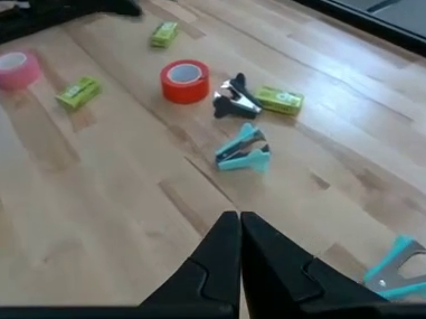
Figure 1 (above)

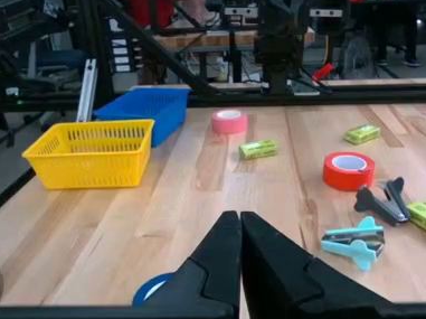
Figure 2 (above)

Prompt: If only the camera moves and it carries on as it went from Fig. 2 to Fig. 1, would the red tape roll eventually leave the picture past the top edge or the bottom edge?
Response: The top edge.

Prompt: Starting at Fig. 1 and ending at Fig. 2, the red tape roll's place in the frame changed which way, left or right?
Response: Right.

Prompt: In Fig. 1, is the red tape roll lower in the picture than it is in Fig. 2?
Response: No.

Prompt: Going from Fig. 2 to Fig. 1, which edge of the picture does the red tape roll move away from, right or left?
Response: Right.

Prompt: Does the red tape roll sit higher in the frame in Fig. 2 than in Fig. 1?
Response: No.

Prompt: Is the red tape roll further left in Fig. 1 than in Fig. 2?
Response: Yes.

